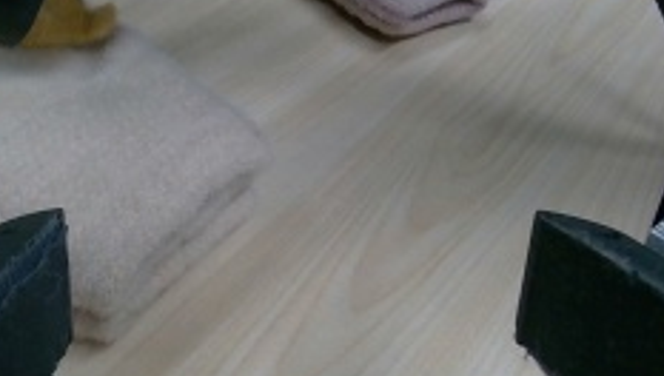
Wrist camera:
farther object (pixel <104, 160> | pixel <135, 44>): pixel <135, 44>
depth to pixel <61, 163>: 15 cm
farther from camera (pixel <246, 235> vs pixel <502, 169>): pixel <502, 169>
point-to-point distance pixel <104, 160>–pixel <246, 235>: 5 cm
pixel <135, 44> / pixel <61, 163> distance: 6 cm
